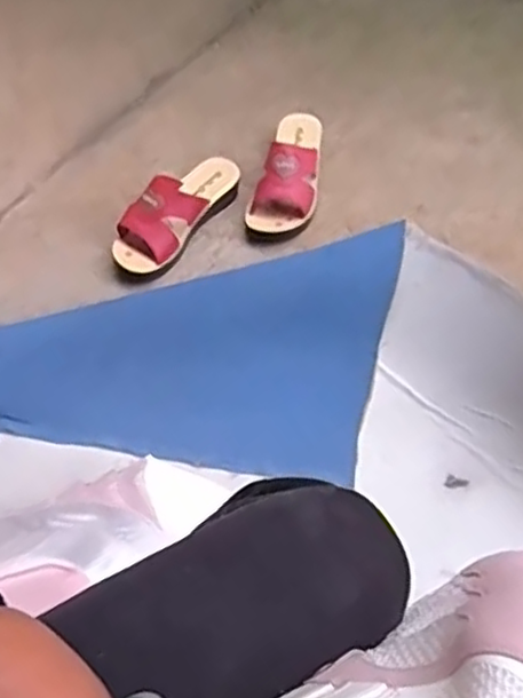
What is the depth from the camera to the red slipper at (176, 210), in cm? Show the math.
Edges: (223, 157), (121, 272)
Real span across the view ≈ 20.9 cm
Span in the image = √((223 − 121)² + (272 − 157)²) = 154 px
Focal length ≈ 770 px
Distance = focal length × real span / span in the image = 770 × 20.9 / 154 = 104.5 cm
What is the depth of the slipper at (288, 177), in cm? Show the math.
Edges: (314, 115), (268, 241)
Real span across the view ≈ 18.8 cm
Span in the image = √((314 − 268)² + (241 − 115)²) = 134 px
Distance = focal length × real span / span in the image = 770 × 18.8 / 134 = 108.0 cm
